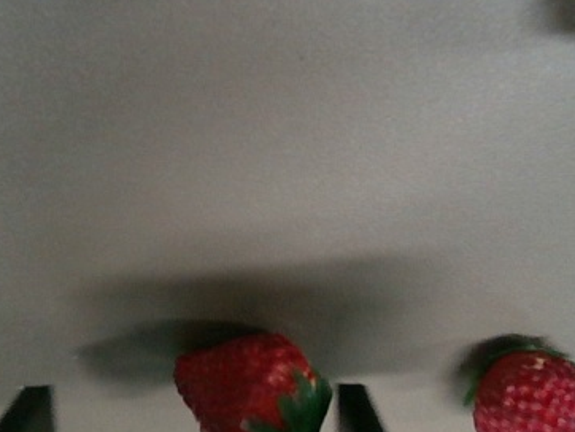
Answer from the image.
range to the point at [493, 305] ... 16.2 cm
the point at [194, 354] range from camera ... 15.7 cm
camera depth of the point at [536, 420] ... 15.7 cm
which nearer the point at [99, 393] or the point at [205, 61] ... The point at [205, 61]
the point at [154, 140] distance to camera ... 12.7 cm
